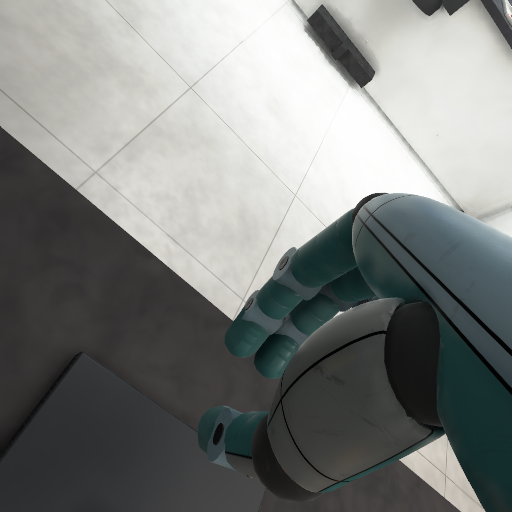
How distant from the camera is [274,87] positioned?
1.924 m

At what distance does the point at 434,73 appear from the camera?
235.4cm

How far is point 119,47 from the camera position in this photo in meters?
1.390

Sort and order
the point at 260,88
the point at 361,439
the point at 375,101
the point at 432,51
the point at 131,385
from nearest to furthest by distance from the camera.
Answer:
the point at 361,439 → the point at 131,385 → the point at 260,88 → the point at 432,51 → the point at 375,101

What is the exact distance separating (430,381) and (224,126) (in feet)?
5.297

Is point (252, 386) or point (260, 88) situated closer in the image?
point (252, 386)

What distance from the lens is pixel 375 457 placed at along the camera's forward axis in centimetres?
9.1

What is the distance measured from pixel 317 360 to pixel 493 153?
2942mm

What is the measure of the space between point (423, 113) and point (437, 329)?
2.802 meters

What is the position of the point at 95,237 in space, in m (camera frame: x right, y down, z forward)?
(-0.111, -0.013, 0.280)

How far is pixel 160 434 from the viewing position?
0.248m

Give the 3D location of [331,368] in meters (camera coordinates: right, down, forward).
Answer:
(0.017, 0.025, 0.091)

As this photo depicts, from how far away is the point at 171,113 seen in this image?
143.5cm

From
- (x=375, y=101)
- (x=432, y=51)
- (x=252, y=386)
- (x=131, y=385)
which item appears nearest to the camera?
(x=131, y=385)

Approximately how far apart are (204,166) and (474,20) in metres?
1.752

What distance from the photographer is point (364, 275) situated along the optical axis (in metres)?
0.123

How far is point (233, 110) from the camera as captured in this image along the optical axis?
166.4cm

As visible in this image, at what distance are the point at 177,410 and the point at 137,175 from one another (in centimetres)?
108.6

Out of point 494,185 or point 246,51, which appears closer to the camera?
point 246,51

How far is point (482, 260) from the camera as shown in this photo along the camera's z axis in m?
0.082

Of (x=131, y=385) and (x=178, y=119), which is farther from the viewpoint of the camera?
(x=178, y=119)

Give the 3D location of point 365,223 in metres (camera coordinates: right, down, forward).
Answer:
(0.034, -0.010, 0.125)

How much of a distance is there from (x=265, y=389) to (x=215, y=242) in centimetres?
104.9
